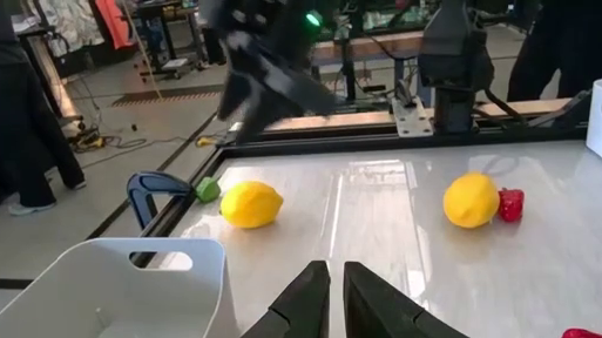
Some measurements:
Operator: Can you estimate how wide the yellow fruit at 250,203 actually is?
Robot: 6.0 cm
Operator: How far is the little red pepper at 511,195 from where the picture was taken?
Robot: 38.6 cm
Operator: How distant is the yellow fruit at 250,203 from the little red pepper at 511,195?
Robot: 27.2 cm
